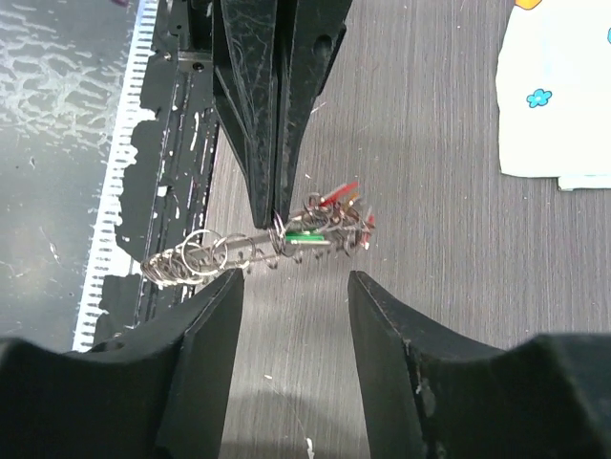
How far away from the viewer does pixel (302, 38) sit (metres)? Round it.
0.14 m
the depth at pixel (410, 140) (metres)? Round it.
0.45 m
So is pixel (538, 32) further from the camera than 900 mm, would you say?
no
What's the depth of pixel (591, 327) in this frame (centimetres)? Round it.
41 cm
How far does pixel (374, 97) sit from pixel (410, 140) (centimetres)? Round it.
7 cm
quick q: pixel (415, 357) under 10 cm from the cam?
yes
